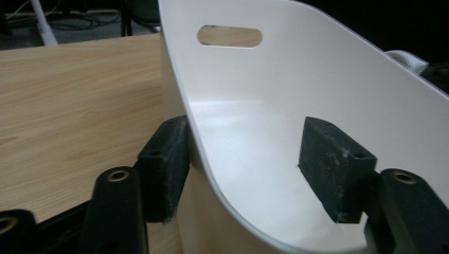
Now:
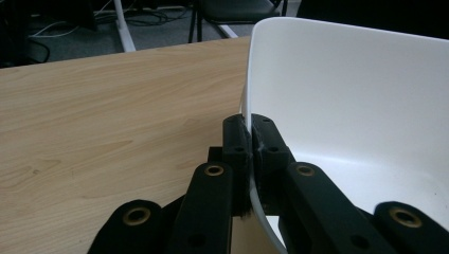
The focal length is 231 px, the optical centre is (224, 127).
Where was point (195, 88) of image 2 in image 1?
[99, 82]
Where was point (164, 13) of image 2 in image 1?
[96, 17]
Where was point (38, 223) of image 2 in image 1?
out of view
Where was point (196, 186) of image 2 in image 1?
on the gripper
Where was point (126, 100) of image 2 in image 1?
[15, 97]
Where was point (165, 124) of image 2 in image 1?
[60, 118]
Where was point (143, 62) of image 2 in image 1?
[41, 59]
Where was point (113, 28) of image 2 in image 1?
[34, 32]
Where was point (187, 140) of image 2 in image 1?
[84, 131]
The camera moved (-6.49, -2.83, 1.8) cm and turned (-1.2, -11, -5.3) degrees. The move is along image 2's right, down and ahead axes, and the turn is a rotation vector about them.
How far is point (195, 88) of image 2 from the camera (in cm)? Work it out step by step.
Same point in image 1: (99, 82)
Lens distortion: small
Corrected for the turn = (99, 82) rotated by (1.2, 11, 5.3) degrees = (155, 72)
Parallax in x = 155 - 195 = -40 px
Pixels from centre = 155 - 224 = -69 px
Depth = (focal length · move right - pixels from centre · move ahead) / parallax = (231 · (-6.49) - (-69) · 1.8) / (-40) = (-1499.19 - (-124.2)) / (-40) = -1374.99 / (-40) = 34.4 cm
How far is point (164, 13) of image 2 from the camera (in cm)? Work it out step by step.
Same point in image 1: (96, 17)
Lens distortion: small
Corrected for the turn = (96, 17) rotated by (1.2, 11, 5.3) degrees = (158, 11)
Parallax in x = 158 - 164 = -6 px, too small to triangulate
Estimated depth ≈ 191.1 cm
